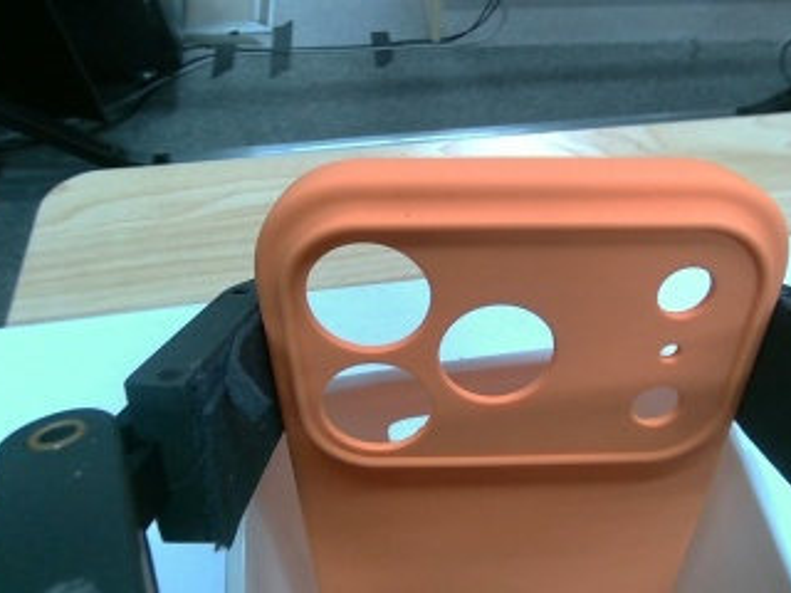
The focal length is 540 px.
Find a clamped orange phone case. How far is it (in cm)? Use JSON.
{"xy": [542, 487], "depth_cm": 8.6}
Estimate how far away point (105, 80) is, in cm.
118.8
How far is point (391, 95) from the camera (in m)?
1.277
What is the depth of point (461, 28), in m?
1.425
